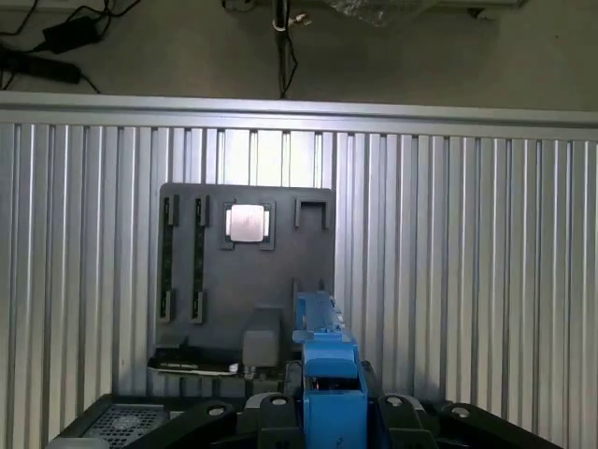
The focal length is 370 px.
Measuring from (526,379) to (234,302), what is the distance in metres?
0.374

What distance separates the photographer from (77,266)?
432 mm

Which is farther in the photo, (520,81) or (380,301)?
(520,81)

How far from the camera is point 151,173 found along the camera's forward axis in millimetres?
440

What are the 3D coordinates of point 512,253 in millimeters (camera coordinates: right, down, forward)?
(267, 30, 456)

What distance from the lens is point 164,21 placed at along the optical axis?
127.9cm

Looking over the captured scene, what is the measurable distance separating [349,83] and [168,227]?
1.077 m

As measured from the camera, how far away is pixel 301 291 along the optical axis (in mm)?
433

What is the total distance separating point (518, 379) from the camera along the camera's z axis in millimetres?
453

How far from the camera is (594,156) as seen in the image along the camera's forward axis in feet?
1.531

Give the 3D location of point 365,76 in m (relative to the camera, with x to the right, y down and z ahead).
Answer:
(0.241, -0.545, 1.309)

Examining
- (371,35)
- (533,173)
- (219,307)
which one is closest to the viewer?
(219,307)

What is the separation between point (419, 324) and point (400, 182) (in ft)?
0.572

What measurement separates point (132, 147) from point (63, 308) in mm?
208

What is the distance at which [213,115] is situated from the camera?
0.449 m

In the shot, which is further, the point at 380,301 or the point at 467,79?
the point at 467,79

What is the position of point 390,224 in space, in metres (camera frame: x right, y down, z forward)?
(0.112, -0.006, 0.448)

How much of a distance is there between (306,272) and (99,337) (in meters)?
0.259

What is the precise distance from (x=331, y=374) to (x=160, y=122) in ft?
1.332

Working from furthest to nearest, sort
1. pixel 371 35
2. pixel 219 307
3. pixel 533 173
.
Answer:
pixel 371 35 > pixel 533 173 > pixel 219 307

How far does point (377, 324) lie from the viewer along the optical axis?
1.475 ft

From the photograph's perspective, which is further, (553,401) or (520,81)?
(520,81)

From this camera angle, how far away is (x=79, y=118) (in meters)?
0.434
